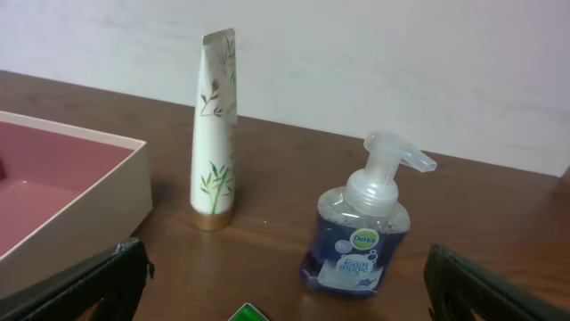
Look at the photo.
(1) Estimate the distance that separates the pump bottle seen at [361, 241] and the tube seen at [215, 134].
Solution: Around 15.8 cm, point to point.
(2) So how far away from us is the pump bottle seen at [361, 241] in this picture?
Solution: 23.9 cm from the camera.
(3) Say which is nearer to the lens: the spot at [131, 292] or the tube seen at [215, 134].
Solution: The closer one is the spot at [131, 292].
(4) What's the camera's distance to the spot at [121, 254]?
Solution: 8.4 cm from the camera.
